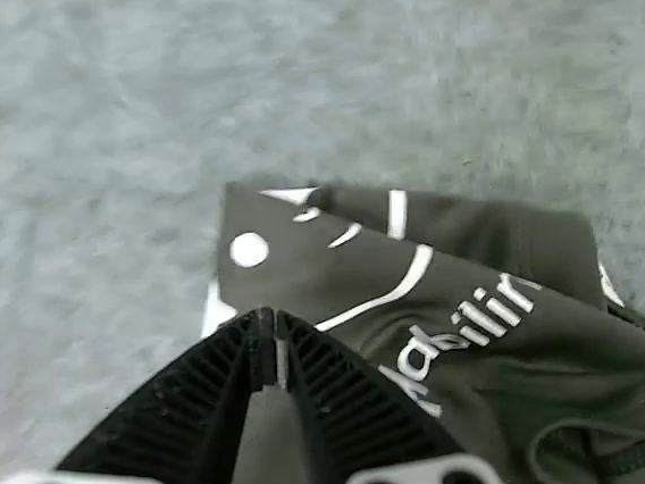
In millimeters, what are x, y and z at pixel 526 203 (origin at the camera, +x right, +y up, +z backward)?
(74, 14, -194)

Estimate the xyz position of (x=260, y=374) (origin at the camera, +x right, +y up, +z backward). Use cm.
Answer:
(-1.4, -3.1, -11.9)

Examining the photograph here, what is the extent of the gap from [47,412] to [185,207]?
9.0 cm

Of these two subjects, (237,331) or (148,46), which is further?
(148,46)

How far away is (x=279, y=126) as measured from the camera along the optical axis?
180 millimetres

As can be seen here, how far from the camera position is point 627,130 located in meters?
0.20

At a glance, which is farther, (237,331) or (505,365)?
(505,365)

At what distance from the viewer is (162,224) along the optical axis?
0.589ft

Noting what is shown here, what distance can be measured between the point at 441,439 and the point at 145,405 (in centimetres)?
5.2

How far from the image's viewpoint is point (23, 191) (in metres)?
0.17

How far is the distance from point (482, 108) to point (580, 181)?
0.05 m

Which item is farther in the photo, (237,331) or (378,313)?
(378,313)

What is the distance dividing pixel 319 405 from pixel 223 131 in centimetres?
11.2

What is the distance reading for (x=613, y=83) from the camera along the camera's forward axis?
19.2cm

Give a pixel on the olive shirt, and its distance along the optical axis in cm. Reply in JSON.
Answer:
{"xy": [478, 315], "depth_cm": 16.6}

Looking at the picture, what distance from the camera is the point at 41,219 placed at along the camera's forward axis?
0.17 metres

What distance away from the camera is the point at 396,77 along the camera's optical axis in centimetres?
18.2

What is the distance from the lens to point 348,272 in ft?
0.55
